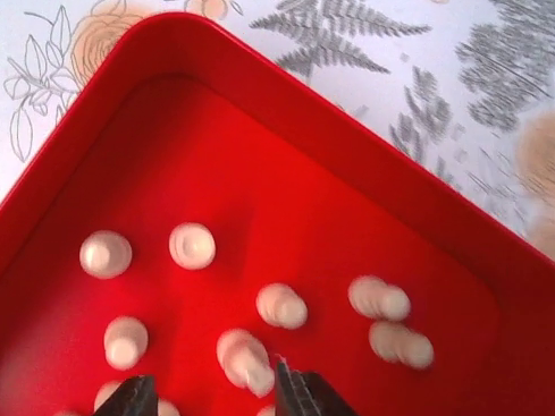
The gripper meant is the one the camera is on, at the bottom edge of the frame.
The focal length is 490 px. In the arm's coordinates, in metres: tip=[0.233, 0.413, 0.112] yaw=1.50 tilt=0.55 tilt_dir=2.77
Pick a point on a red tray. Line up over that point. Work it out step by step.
Red tray: pixel (221, 134)
Spot straight below the gripper: (188, 334)
Gap right in the image ≈ 0.014 m
Gap up in the image ≈ 0.078 m
Image right, in the arm's axes = (cos(yaw), sin(yaw)) = (cos(1.50), sin(1.50)) = (0.071, 0.997)
Image up, in the arm's axes = (-sin(yaw), cos(yaw)) = (-0.997, 0.071)
Move = gap right * image right + gap up * image up = 0.014 * (0.071, 0.997) + 0.078 * (-0.997, 0.071) = (-0.077, 0.019) m
Target = tip + move = (0.233, 0.413) + (-0.077, 0.019) = (0.156, 0.432) m
Distance to move = sqrt((-0.077)^2 + 0.019^2) = 0.079 m
Already lined up (within 0.02 m)? 0.079 >= 0.02, so no
